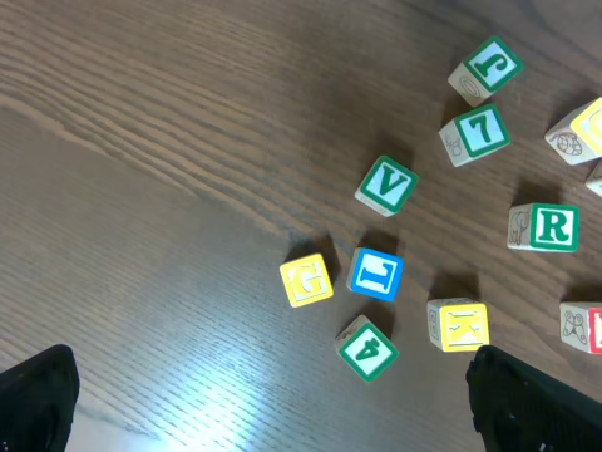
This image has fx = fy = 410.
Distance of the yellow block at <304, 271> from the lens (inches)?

The depth is 10.9 in.

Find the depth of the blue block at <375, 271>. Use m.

It's about 0.271 m away.

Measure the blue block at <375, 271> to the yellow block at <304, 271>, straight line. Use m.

Somewhere around 0.047 m.

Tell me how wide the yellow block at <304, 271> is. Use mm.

Maybe 30 mm.

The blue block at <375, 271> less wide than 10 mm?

No

